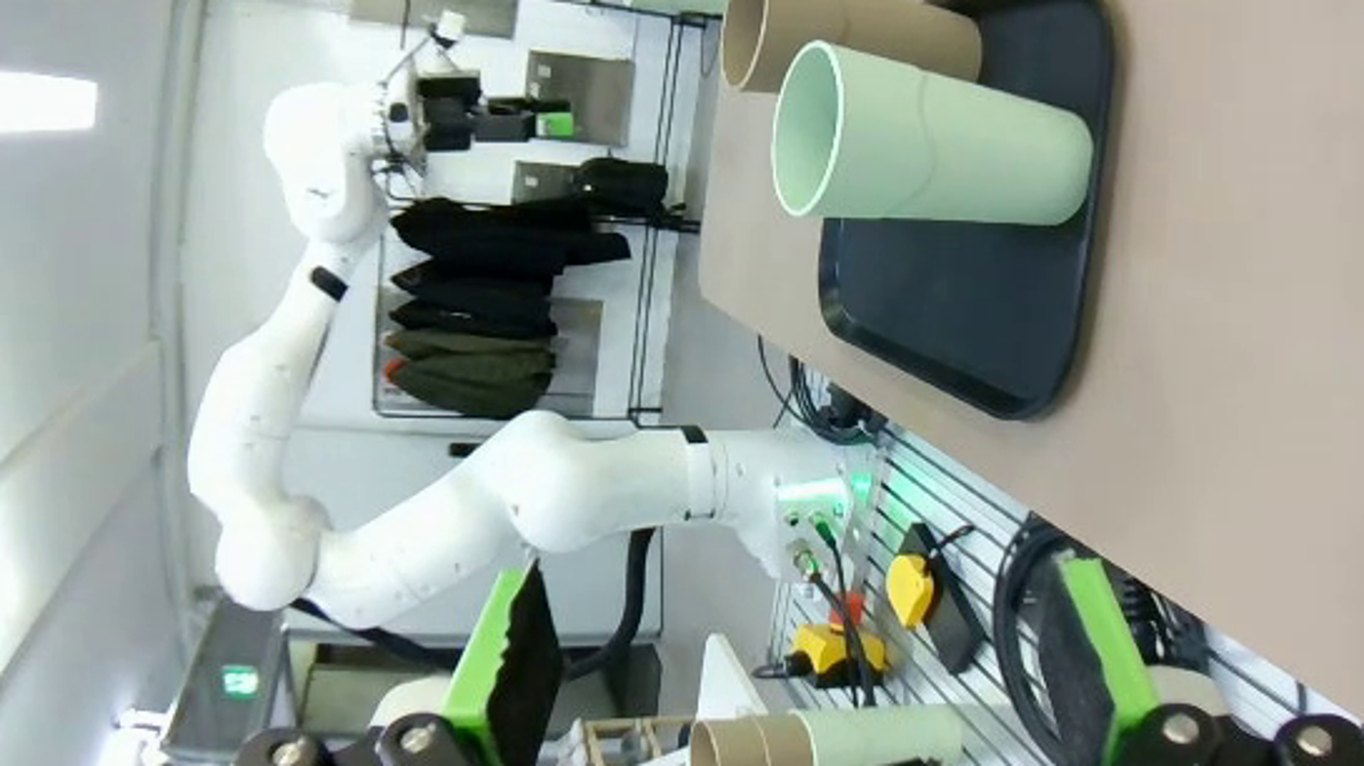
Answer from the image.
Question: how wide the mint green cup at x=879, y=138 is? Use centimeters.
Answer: Side to side, the width of the mint green cup at x=879, y=138 is about 7.3 centimeters.

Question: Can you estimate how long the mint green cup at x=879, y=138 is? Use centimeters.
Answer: Based on the photo, the length of the mint green cup at x=879, y=138 is estimated at 17.2 centimeters.

